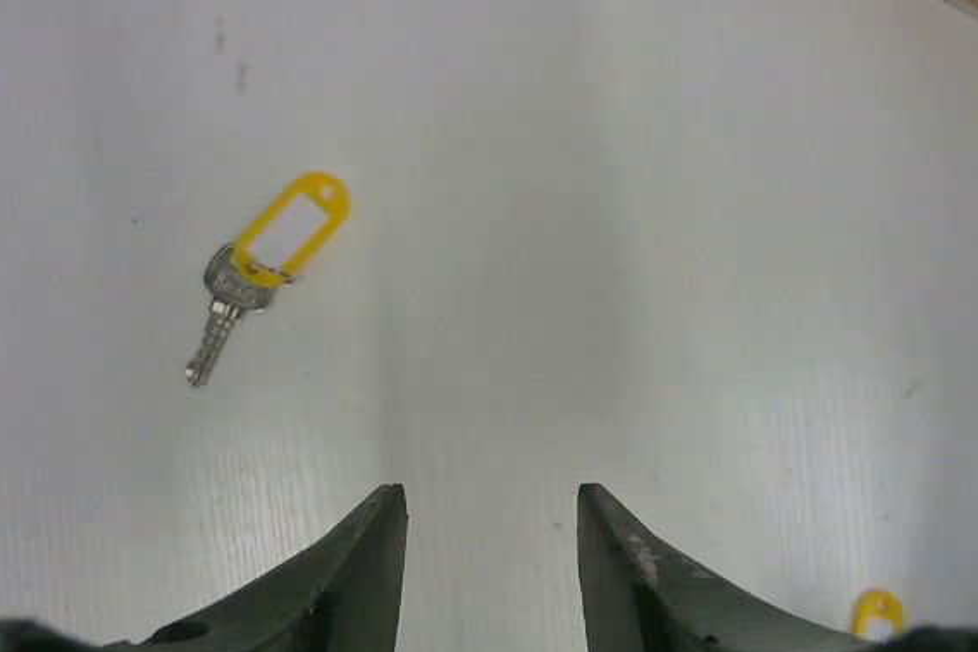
Tell the distance of the fingers tips to the yellow-head key @ <272, 250>. No need to be exact. Spell it out.
Six inches
